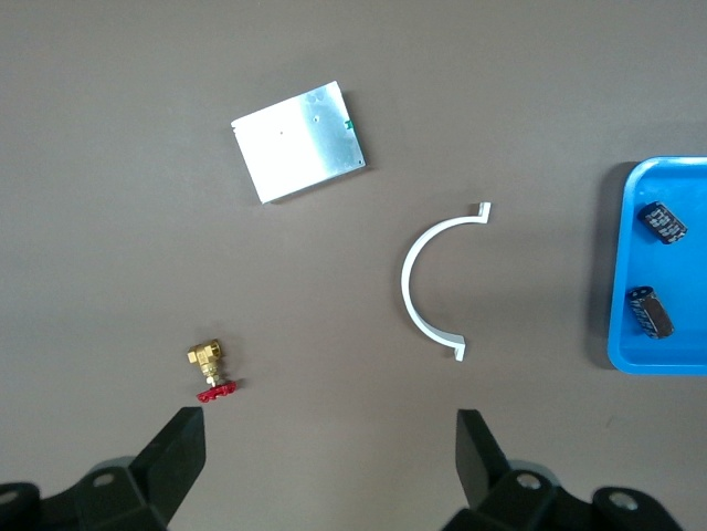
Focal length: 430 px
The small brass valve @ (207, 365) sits 0.554 m from the camera.
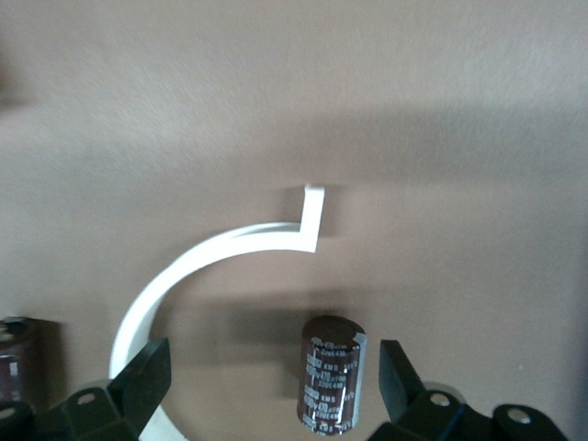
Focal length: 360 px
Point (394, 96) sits 0.152 m from the camera.
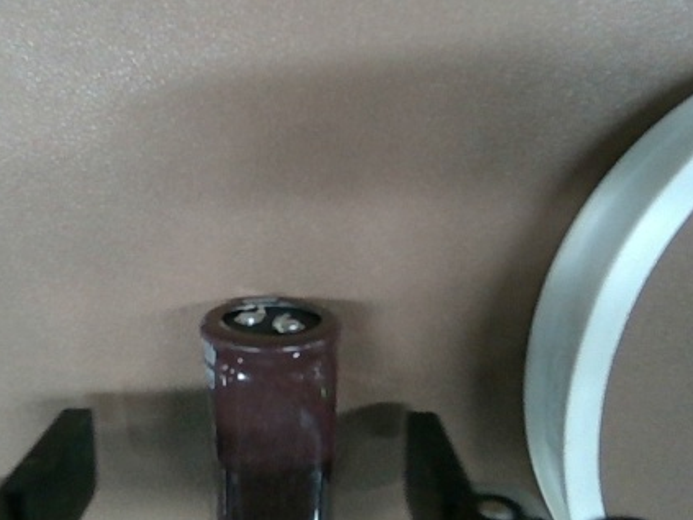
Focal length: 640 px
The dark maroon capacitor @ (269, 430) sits 0.132 m from the camera.
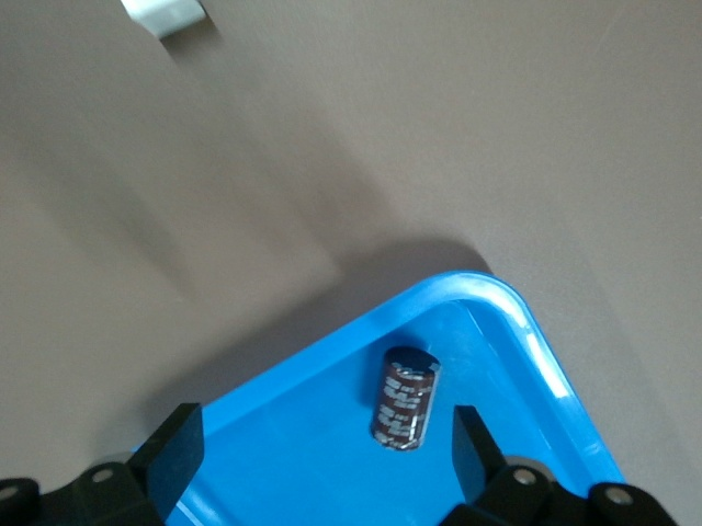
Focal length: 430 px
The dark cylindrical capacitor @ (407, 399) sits 0.211 m from the camera.
